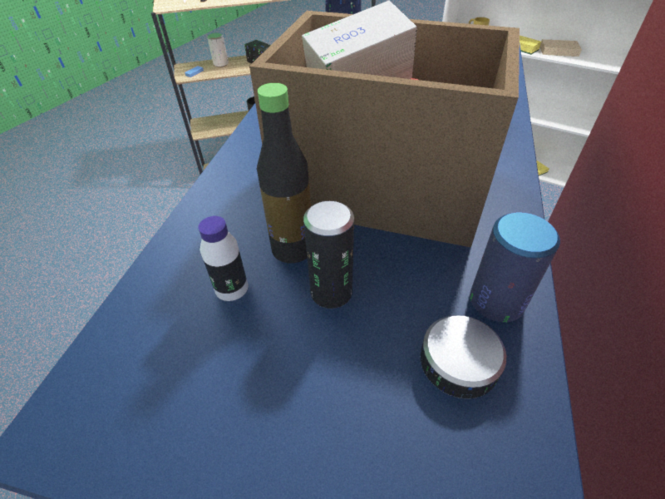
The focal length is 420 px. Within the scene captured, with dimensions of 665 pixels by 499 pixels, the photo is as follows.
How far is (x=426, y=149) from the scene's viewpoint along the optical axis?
50.0 cm

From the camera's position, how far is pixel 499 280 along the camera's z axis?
452mm

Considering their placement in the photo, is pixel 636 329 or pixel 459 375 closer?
pixel 459 375

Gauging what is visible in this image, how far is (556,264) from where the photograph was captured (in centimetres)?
132.8

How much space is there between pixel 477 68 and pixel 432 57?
65 millimetres

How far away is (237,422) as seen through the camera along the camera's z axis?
0.42m

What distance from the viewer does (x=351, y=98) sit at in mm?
483

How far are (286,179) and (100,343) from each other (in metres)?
0.29

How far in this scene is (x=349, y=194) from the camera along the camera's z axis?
0.58 metres

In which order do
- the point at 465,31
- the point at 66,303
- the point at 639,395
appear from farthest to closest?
the point at 66,303 → the point at 639,395 → the point at 465,31

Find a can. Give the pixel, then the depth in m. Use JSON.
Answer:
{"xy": [330, 253], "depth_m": 0.442}

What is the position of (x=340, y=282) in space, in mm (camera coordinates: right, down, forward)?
(9, 38, 481)

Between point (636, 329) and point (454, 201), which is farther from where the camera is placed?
point (636, 329)

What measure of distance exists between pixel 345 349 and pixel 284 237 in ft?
0.53

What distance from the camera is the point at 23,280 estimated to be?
1.74m

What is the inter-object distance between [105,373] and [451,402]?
0.38 meters

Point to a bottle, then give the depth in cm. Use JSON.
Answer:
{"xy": [222, 259], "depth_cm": 47.6}

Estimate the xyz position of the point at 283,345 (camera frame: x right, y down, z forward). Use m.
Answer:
(-0.057, 0.111, 0.486)

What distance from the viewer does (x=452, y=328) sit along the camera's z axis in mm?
456
